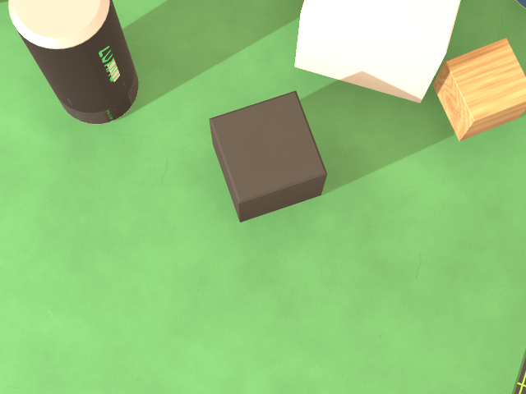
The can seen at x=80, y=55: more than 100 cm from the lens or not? No.
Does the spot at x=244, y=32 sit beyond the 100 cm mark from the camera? No.
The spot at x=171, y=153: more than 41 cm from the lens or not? Yes.
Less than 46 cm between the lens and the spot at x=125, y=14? No.
